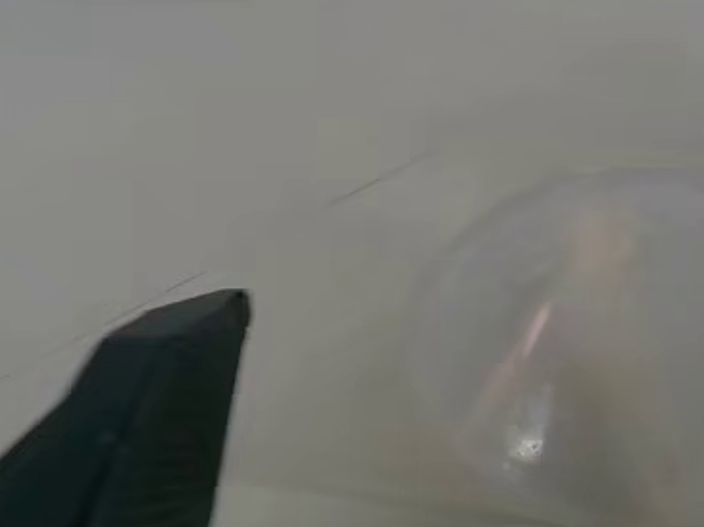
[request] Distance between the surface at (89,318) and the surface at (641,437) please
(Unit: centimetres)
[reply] approx 11 cm
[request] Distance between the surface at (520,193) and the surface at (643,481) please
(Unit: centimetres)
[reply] approx 7 cm
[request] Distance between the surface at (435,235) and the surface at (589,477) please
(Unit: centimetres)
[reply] approx 6 cm
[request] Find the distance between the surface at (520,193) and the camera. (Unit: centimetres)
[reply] It's about 17 cm away.
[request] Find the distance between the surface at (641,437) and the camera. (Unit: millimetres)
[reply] Looks like 121 mm.
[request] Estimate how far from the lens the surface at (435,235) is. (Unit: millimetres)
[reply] That's 161 mm.
